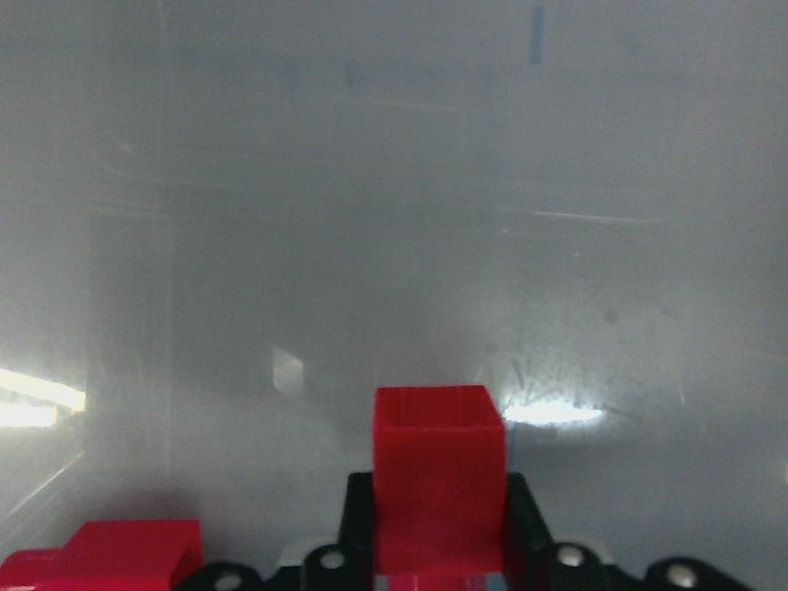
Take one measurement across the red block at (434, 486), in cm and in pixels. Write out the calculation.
True span ~ 3.2 cm
Edges: (374, 486), (505, 486)
Apparent span = 505 - 374 = 131 px
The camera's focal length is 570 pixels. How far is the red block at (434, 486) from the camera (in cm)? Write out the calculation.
Distance = focal length * true span / apparent span = 570 * 3.2 / 131 = 13.9 cm
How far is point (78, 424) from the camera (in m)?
0.182
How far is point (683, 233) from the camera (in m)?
0.183
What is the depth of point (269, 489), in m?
0.188
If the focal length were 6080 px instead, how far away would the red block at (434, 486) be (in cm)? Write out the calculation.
Distance = focal length * true span / apparent span = 6080 * 3.2 / 131 = 148.5 cm
